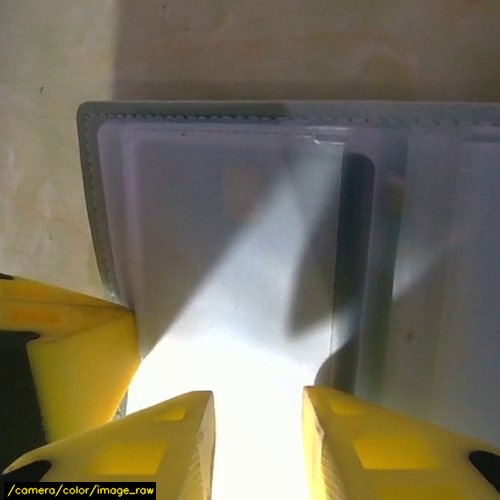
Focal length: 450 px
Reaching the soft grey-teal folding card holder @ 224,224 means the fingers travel 0.7 cm to the left, 3.3 cm up and 2.2 cm forward.
